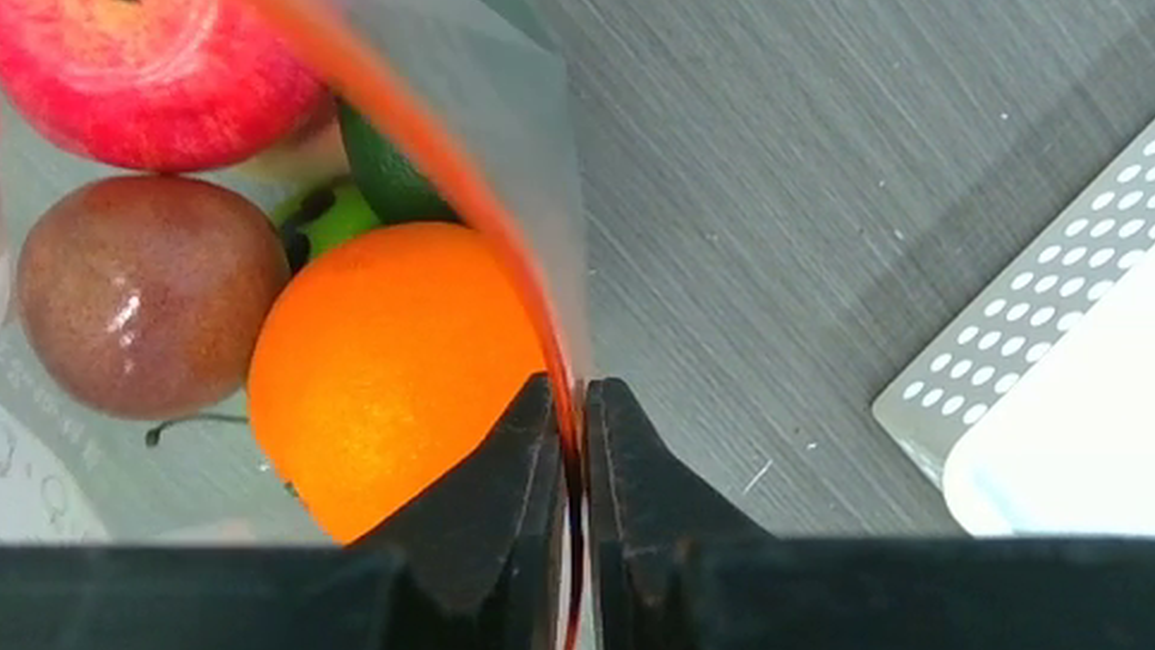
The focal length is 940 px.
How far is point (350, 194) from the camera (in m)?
0.229
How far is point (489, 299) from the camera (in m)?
0.193
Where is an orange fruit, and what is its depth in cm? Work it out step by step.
Pixel: (395, 350)
Endpoints: (269, 455), (501, 267)
Apparent size = √((501 - 269)² + (455 - 267)²) = 299 px
True size ≈ 5.9 cm
Depth = focal length × true size / apparent size = 940 × 5.9 / 299 = 18.5 cm
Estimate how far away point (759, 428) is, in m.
0.372
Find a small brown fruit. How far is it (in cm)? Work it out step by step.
Pixel: (151, 278)
Endpoints: (91, 407), (191, 180)
Apparent size = √((191 - 91)² + (407 - 180)²) = 248 px
True size ≈ 5.1 cm
Depth = focal length × true size / apparent size = 940 × 5.1 / 248 = 19.3 cm
